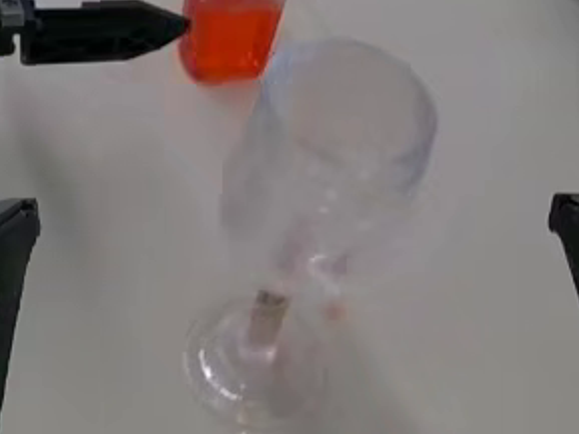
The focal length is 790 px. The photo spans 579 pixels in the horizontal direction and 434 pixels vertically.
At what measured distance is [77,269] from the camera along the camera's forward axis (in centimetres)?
38.3

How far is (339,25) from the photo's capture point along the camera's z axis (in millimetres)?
581

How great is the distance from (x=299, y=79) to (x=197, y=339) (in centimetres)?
16.5

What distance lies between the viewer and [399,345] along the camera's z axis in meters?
0.41

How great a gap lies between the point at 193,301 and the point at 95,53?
13.0 centimetres

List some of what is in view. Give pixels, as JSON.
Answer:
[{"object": "wine glass", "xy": [327, 149]}]

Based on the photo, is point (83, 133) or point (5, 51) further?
point (83, 133)

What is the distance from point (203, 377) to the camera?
0.37 m

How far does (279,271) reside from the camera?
295mm

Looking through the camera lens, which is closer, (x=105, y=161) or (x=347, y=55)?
(x=347, y=55)

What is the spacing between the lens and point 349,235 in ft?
0.91

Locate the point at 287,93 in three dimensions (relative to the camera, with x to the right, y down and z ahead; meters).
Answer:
(-0.001, -0.041, 0.257)

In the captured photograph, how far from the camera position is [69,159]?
42.7 cm

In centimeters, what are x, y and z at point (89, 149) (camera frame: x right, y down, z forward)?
(-11.3, -3.9, 43.7)

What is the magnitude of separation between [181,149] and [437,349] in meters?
0.18

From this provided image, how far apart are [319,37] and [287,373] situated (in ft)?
0.90

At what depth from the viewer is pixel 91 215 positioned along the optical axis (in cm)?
40.8

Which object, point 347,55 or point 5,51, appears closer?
point 347,55
